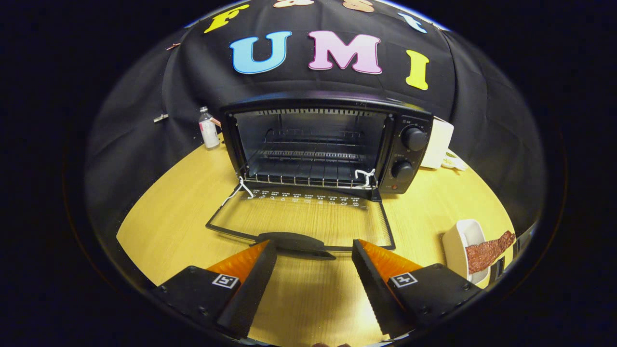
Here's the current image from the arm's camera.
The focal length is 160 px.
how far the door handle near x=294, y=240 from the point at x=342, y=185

I'd say 13.2 cm.

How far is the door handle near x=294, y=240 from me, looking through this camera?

Close to 18.4 cm.

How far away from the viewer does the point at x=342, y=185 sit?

I'd estimate 26.4 cm.

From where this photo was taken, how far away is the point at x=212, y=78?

It's 49.4 cm away.

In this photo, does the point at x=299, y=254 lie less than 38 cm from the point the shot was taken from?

yep

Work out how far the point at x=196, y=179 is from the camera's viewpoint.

About 34.7 cm from the camera.

